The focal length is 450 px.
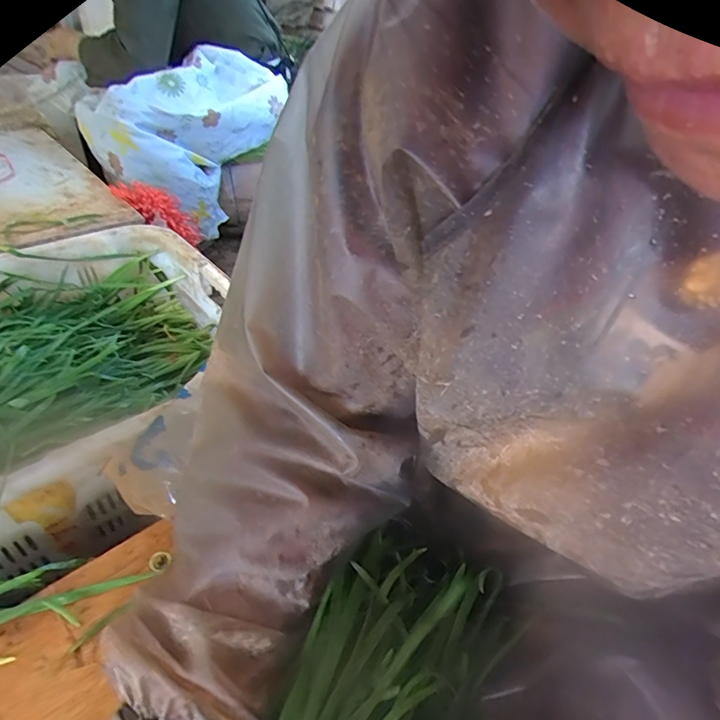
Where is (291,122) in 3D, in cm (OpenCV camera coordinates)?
(-3.8, -13.1, 25.1)

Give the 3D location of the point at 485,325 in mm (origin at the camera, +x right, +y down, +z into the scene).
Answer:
(56, -15, 203)

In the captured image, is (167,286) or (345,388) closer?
(345,388)

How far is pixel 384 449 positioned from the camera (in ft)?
0.912

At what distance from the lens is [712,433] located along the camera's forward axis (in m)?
0.139

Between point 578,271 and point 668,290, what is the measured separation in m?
0.030

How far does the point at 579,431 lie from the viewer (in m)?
0.202

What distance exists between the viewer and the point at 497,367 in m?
0.209

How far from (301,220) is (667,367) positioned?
18.9 cm

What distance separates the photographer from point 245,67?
139.1cm

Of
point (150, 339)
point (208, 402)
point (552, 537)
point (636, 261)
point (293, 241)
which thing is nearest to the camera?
point (636, 261)

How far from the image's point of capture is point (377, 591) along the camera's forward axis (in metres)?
0.341

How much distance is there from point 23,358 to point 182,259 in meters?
0.301

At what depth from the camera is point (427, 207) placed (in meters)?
0.171

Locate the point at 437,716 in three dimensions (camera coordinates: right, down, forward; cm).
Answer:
(5.0, 23.0, 29.3)

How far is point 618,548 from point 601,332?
8.9cm

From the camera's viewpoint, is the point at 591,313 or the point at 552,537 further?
the point at 552,537

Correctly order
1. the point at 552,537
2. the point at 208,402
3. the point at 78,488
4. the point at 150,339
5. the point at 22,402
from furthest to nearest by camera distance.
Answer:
the point at 150,339 > the point at 22,402 > the point at 78,488 > the point at 208,402 > the point at 552,537

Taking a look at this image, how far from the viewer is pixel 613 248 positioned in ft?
0.534

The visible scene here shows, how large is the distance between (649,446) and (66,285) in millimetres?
854

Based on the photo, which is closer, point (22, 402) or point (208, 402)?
point (208, 402)

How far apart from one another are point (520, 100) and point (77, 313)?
0.788m

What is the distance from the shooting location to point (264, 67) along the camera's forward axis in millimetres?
1433
